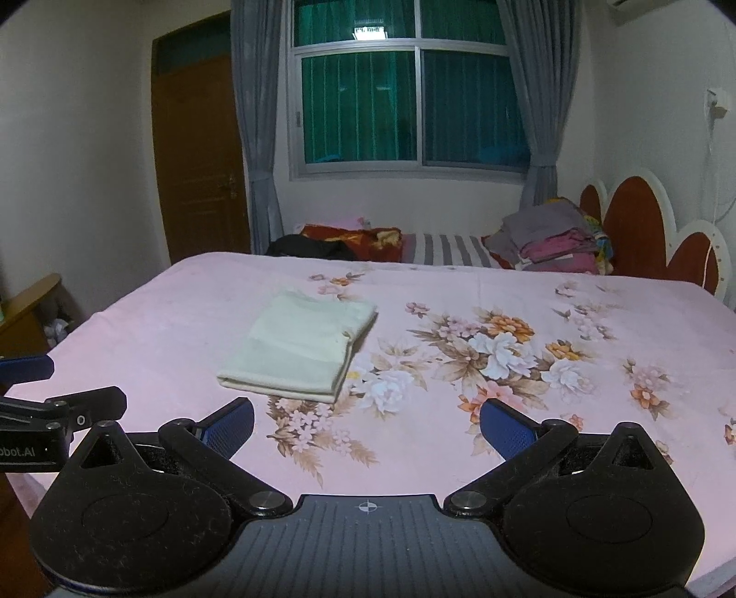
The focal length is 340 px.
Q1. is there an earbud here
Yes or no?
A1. no

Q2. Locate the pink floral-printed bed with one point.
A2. x=460, y=460

